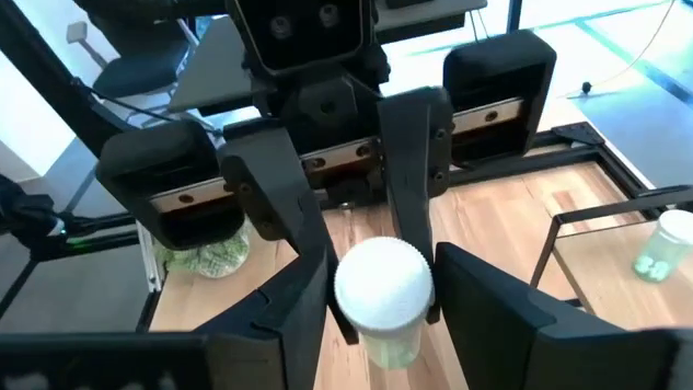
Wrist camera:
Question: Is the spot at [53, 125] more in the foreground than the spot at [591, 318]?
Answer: No.

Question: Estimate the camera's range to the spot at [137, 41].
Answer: 225.0 cm.

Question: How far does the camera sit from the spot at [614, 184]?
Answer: 53.1 cm.

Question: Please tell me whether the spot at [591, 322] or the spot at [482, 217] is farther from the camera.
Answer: The spot at [482, 217].

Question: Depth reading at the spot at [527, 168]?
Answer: 58.3 cm.

